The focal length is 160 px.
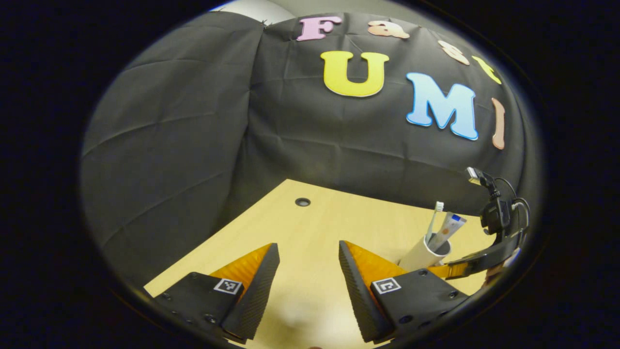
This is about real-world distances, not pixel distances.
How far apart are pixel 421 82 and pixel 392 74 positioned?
0.166m

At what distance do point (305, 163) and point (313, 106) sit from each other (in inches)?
14.55

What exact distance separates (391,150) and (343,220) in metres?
0.471

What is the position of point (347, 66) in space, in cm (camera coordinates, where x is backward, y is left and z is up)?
(-63.6, -21.1, 71.4)

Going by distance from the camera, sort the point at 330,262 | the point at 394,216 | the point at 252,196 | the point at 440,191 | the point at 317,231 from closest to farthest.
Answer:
1. the point at 330,262
2. the point at 317,231
3. the point at 394,216
4. the point at 440,191
5. the point at 252,196

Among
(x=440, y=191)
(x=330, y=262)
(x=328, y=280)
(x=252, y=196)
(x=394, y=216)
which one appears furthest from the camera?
(x=252, y=196)

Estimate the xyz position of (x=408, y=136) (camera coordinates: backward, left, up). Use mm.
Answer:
(-639, -491, 240)

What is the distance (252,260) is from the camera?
0.105 meters

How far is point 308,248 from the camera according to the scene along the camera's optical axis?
40.0 centimetres

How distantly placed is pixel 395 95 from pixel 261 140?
2.821 ft

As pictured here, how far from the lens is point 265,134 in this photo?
36.70 inches

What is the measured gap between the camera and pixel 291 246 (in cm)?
40.1

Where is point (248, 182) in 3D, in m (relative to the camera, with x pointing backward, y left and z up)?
(-1.084, 0.457, -0.028)

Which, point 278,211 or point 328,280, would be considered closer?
point 328,280

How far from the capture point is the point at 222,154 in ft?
2.718

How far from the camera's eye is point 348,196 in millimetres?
707

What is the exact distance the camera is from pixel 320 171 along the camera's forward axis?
0.862 m

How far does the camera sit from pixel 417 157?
2.116ft

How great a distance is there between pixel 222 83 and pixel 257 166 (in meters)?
0.683

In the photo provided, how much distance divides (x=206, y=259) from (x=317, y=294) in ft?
0.996

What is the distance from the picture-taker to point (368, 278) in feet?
0.256

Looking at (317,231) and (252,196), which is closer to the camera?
(317,231)

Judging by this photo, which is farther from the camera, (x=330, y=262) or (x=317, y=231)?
(x=317, y=231)
